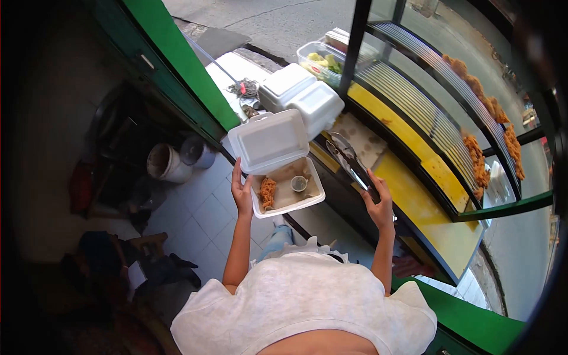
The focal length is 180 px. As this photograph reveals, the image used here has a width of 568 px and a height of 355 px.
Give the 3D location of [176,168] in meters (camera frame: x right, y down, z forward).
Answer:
(-0.895, -0.043, 1.258)

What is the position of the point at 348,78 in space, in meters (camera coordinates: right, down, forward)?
(0.180, -0.287, 0.472)

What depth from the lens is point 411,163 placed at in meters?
0.523

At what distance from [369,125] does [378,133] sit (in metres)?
0.043

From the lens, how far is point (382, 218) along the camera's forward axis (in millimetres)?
373

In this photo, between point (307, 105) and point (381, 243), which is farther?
point (307, 105)

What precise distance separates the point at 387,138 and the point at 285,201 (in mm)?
400

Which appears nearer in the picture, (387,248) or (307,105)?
(387,248)

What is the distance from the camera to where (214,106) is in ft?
3.708

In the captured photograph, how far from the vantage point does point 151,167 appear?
4.018 ft

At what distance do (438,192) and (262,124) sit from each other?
25.62 inches

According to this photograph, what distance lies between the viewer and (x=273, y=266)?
0.254 meters

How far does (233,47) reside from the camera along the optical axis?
201.2cm

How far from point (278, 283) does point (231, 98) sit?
1815 mm

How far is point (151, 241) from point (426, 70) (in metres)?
2.178

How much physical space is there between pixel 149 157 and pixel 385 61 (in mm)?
1764

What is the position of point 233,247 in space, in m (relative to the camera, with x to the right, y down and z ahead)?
(-0.138, 0.186, 0.421)

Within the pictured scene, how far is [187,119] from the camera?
1.002 meters

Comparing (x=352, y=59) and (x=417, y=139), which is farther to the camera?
(x=417, y=139)

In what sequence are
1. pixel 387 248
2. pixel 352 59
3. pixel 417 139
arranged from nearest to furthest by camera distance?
pixel 387 248, pixel 352 59, pixel 417 139

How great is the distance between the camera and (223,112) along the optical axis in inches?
49.57

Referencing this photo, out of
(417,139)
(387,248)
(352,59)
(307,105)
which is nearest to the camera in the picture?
(387,248)

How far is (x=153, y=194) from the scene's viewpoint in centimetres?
130.9
